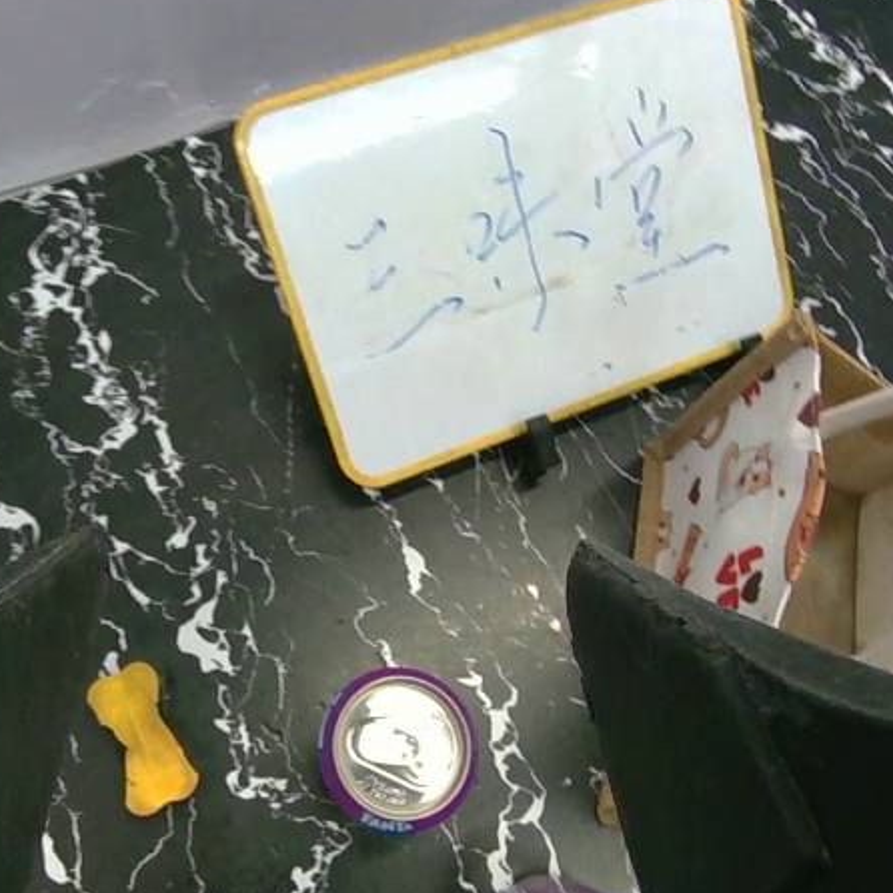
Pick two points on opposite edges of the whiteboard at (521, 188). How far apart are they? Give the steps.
Physical size ≈ 21.0 cm
Endpoints: (477, 41), (587, 408)
Apparent size = sqrt((587 - 477)^2 + (408 - 41)^2) = 383 px
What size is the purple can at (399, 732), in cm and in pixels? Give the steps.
Physical size ≈ 6.3 cm
Endpoints: (399, 667), (399, 833)
Apparent size = 833 - 667 = 166 px
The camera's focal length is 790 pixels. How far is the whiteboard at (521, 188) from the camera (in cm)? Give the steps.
Depth = focal length * physical size / apparent size = 790 * 21.0 / 383 = 43.3 cm
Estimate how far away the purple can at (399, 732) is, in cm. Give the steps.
Depth = focal length * physical size / apparent size = 790 * 6.3 / 166 = 30.0 cm
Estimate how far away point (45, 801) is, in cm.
12.3
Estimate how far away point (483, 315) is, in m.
0.439
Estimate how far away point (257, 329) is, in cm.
51.0
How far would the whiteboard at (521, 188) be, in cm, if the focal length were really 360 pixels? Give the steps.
Depth = focal length * physical size / apparent size = 360 * 21.0 / 383 = 19.7 cm
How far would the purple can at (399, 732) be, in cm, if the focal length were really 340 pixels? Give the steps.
Depth = focal length * physical size / apparent size = 340 * 6.3 / 166 = 12.9 cm
